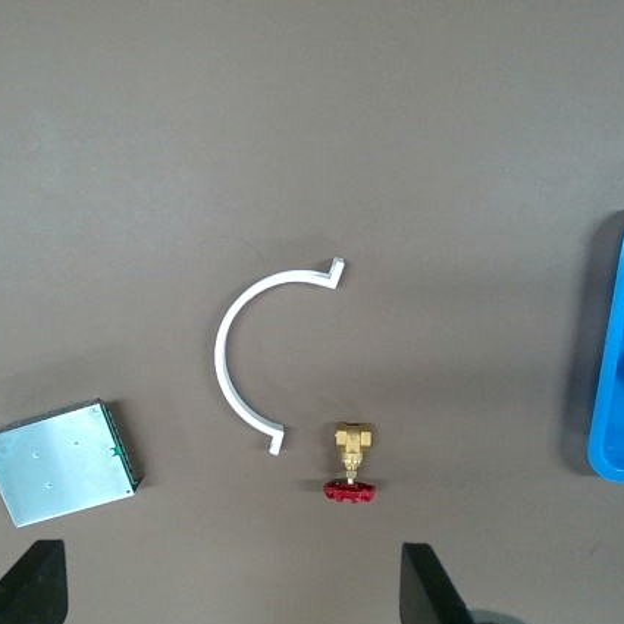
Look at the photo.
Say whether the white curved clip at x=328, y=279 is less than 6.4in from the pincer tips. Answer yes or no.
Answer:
No
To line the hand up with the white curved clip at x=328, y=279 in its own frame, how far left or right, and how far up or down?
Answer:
2.5in to the right; 4.0in up
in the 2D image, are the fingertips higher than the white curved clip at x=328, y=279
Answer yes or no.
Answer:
No
